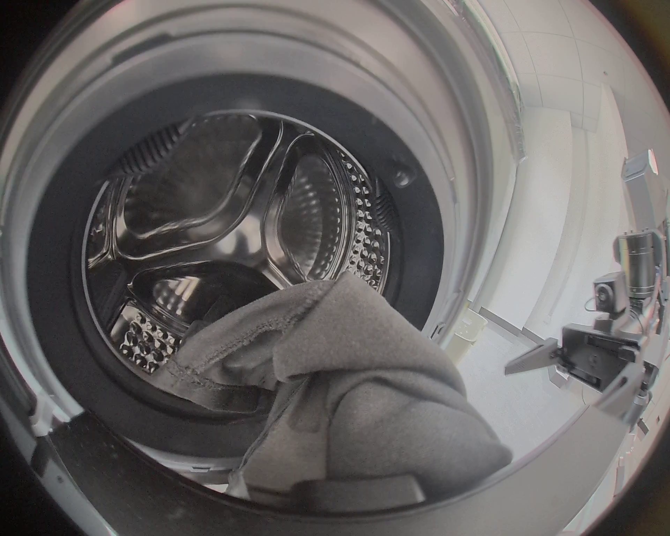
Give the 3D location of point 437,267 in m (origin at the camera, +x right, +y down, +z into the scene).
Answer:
(0.088, 0.000, 0.142)

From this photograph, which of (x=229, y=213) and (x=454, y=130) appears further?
(x=229, y=213)

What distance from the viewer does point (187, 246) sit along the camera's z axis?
0.267m

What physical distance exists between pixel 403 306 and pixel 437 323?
0.203ft

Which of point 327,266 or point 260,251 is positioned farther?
point 327,266

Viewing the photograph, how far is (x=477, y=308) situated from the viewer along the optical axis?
1.724m

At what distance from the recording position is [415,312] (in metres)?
0.179

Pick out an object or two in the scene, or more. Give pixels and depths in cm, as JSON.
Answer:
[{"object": "drum", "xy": [230, 209], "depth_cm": 28.1}]

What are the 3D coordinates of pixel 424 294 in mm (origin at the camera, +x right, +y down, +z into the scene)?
(88, 27, 165)

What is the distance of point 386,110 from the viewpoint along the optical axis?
0.203 feet

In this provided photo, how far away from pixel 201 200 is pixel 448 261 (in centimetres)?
35.4

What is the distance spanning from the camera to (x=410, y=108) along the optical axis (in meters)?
0.070

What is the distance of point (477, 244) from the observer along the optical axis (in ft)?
0.570

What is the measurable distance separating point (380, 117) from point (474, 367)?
1.302 metres

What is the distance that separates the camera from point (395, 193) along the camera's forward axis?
0.381 feet

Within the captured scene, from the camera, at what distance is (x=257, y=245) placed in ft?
1.094

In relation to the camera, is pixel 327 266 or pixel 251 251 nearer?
pixel 251 251

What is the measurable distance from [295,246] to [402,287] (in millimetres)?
269
